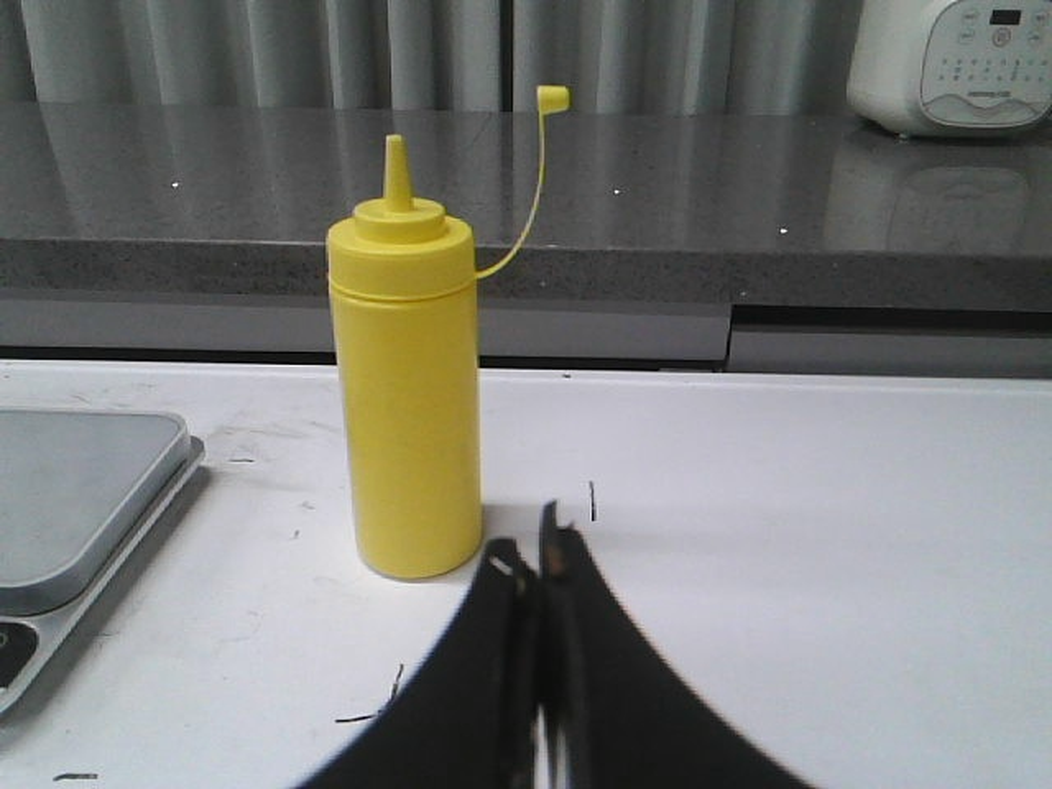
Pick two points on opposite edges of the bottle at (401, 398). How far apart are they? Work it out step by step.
Physical size ≈ 17.6 cm
Edges: (373, 569), (435, 202)
Size in pixels = √((435 − 373)² + (569 − 202)²) = 372 px
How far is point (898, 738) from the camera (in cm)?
30.9
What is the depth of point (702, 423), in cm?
52.8
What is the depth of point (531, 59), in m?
1.090
